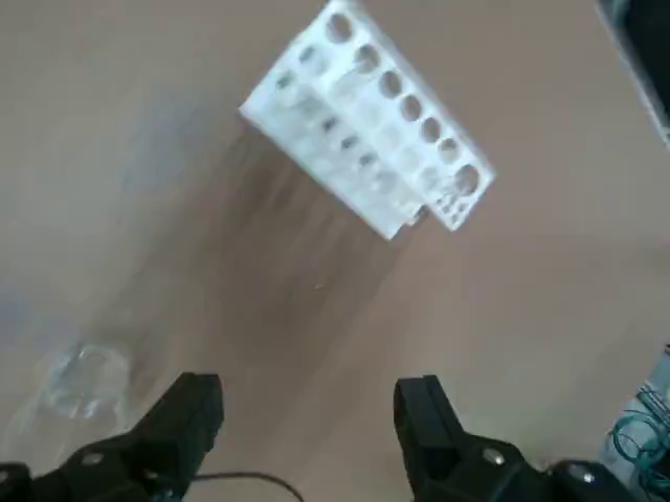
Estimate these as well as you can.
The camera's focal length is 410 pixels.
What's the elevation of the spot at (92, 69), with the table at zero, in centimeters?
0.0
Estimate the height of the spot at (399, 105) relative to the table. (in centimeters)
9.8
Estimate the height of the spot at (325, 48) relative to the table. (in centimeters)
9.6
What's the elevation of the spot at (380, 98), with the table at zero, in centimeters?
9.8
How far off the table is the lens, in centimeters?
41.6
